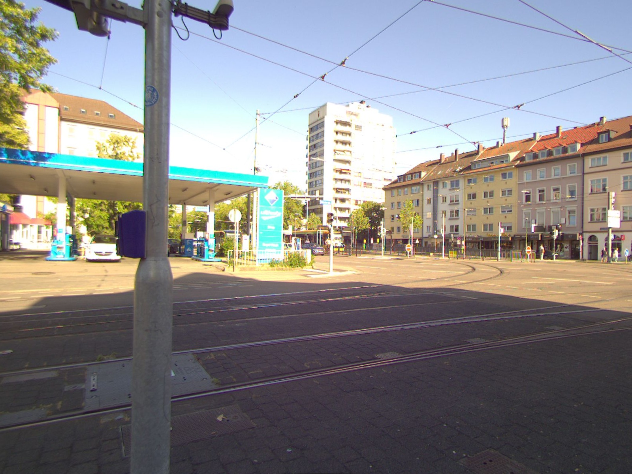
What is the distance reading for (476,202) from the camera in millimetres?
69352

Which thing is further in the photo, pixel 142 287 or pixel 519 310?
pixel 142 287

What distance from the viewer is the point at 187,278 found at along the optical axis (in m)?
14.5

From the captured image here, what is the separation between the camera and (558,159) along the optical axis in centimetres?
5704

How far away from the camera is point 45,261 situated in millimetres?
18422

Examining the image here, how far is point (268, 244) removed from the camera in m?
19.9

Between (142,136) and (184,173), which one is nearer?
(142,136)

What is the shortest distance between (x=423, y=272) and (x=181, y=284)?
10586 mm

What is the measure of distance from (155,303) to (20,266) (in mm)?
11893

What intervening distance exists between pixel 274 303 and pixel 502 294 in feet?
20.7

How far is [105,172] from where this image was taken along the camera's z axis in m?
21.3

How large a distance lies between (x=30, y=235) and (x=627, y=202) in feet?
243

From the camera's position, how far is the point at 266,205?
19.9 m

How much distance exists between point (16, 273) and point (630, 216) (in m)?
61.9

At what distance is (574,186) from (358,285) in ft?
186

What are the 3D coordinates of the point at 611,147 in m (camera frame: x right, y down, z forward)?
(39.25, -11.43, 51.05)

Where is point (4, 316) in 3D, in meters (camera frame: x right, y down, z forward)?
(-5.28, 1.30, 6.69)

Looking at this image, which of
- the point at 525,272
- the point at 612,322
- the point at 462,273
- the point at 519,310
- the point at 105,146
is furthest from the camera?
the point at 105,146

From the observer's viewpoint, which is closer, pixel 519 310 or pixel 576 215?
pixel 519 310

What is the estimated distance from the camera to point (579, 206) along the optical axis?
178ft

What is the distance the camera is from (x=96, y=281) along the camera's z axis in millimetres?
13431

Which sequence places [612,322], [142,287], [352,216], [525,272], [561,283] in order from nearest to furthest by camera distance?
[612,322]
[142,287]
[561,283]
[525,272]
[352,216]

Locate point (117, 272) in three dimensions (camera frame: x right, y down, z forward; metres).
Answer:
(-7.75, 1.35, 15.35)
